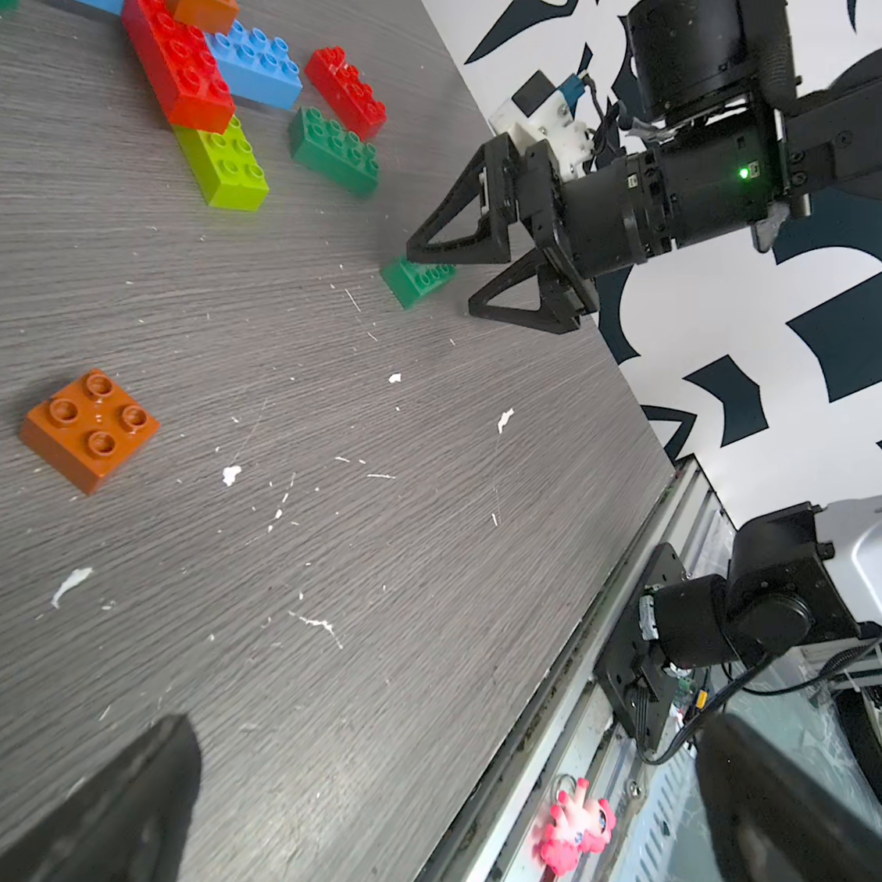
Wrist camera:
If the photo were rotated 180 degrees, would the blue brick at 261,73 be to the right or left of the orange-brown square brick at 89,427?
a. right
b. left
b.
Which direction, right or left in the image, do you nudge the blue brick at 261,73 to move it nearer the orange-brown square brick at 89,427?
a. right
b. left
b.
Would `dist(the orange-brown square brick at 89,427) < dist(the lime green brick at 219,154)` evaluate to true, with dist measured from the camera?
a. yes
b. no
a.
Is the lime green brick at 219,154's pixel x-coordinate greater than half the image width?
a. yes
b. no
b.
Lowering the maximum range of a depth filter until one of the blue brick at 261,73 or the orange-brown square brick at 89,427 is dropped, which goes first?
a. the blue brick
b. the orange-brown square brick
a.
